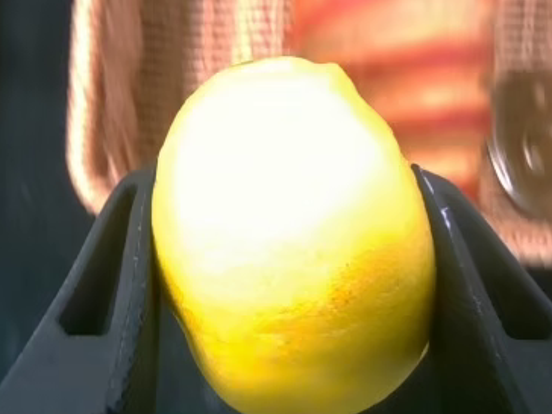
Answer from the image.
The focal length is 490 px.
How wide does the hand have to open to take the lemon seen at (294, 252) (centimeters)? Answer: 5.7 cm.
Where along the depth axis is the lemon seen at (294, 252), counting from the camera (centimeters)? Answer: 9.5 cm.
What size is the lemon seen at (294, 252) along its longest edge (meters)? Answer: 0.084 m.
